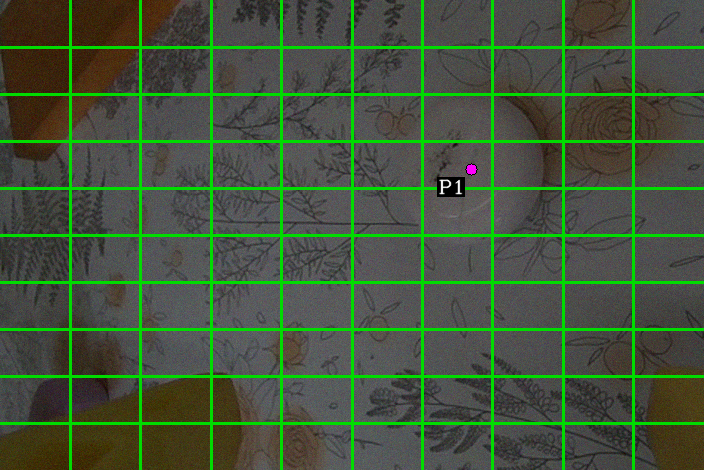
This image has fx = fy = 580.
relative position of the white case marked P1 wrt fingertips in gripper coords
1.0 centimeters right, 0.1 centimeters up, 9.1 centimeters forward
